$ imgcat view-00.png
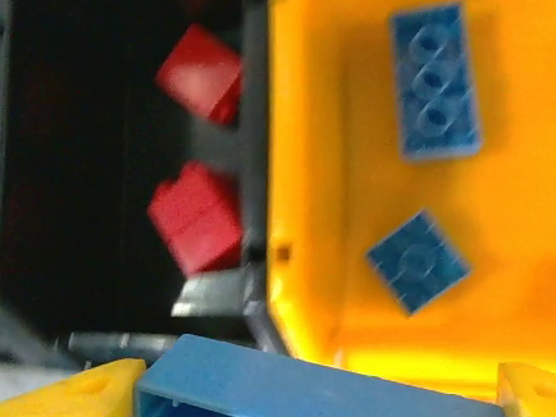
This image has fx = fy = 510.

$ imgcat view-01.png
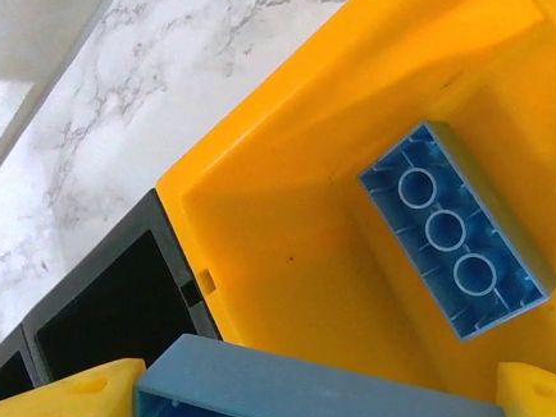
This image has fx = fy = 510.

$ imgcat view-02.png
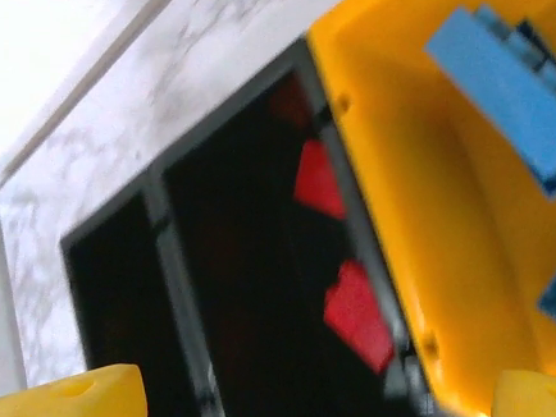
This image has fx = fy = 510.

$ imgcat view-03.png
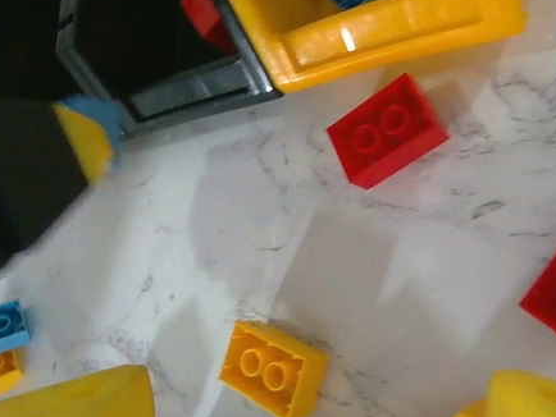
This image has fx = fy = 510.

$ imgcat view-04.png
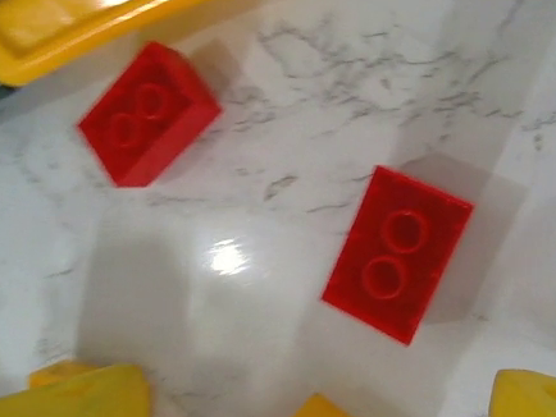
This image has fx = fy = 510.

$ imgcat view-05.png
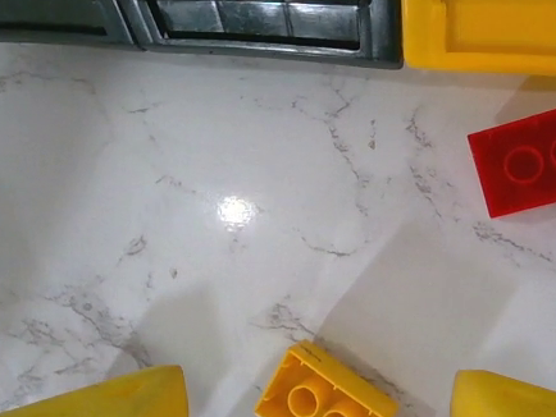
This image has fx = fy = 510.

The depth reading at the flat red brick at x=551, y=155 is 6.7 inches.
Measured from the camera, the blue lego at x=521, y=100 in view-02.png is 6.1 inches away.
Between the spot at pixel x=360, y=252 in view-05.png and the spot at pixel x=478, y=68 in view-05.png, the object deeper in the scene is the spot at pixel x=360, y=252 in view-05.png.
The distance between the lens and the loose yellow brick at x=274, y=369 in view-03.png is 9.7 inches.
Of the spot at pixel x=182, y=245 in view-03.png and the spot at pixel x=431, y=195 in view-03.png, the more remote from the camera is the spot at pixel x=182, y=245 in view-03.png.
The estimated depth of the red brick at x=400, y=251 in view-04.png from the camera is 6.0 inches.
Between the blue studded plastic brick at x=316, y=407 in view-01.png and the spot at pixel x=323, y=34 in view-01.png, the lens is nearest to the blue studded plastic brick at x=316, y=407 in view-01.png.
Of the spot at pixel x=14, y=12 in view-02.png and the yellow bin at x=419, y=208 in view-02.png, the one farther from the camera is the spot at pixel x=14, y=12 in view-02.png.
